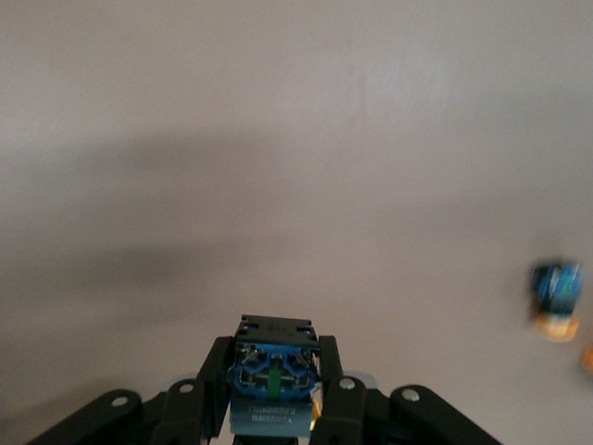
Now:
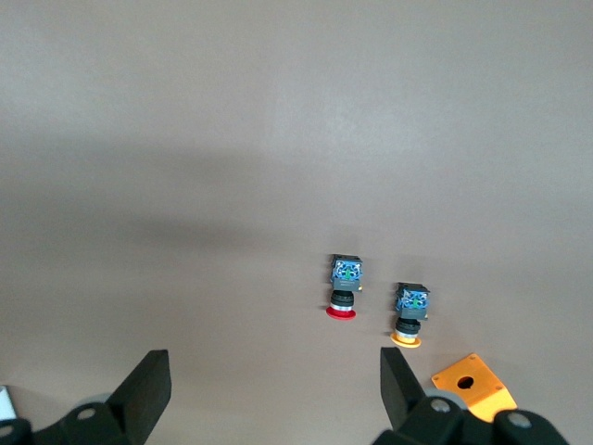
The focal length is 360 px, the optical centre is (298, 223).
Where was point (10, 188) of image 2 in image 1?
[68, 270]
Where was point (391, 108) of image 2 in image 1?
[505, 63]
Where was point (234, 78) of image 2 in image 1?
[310, 70]
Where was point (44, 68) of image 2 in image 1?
[73, 115]
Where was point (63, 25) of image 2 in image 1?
[84, 55]
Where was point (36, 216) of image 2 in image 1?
[106, 294]
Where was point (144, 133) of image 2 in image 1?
[212, 166]
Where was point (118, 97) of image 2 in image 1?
[171, 129]
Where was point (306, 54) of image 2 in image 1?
[393, 18]
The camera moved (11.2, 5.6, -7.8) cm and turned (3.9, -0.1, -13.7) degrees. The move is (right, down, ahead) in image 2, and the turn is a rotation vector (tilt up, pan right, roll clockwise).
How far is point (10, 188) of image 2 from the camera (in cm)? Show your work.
Match in image 1: (68, 270)
Lens distortion: small
Corrected for the turn = (68, 270) rotated by (-3.9, 0.1, 13.7) degrees = (60, 239)
Disparity in y = 239 − 188 = 51 px
Pixels from centre = 239 − 223 = 16 px
Depth = (focal length × move down − pixels from centre × move ahead) ÷ disparity = (360 × 5.6 − 16 × (-7.8)) ÷ 51 = (2016 − (-124.8)) ÷ 51 = 2140.8 ÷ 51 = 42.0 cm
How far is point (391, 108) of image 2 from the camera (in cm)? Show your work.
Match in image 1: (505, 63)
Lens distortion: small
Corrected for the turn = (505, 63) rotated by (-3.9, 0.1, 13.7) degrees = (530, 143)
Disparity in x = 530 − 391 = 139 px
Pixels from centre = 530 − 298 = 232 px
Depth = (focal length × move right − pixels from centre × move ahead) ÷ disparity = (360 × 11.2 − 232 × (-7.8)) ÷ 139 = (4032 − (-1809.6)) ÷ 139 = 5841.6 ÷ 139 = 42.0 cm
